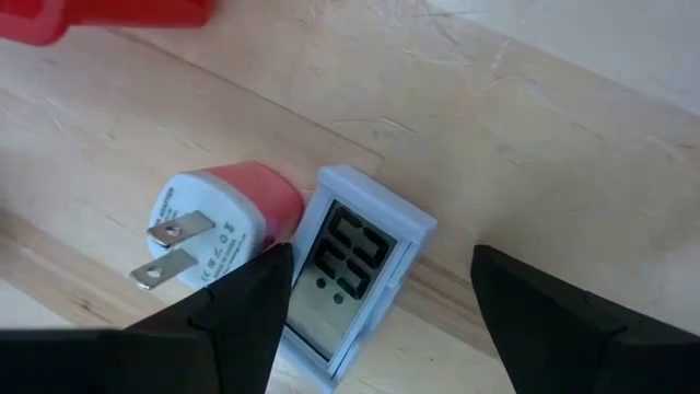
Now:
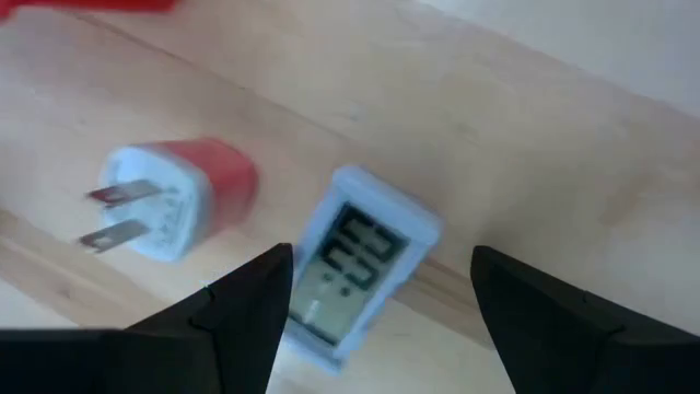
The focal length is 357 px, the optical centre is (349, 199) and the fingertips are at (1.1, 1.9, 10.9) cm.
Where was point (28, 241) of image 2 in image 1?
[48, 252]
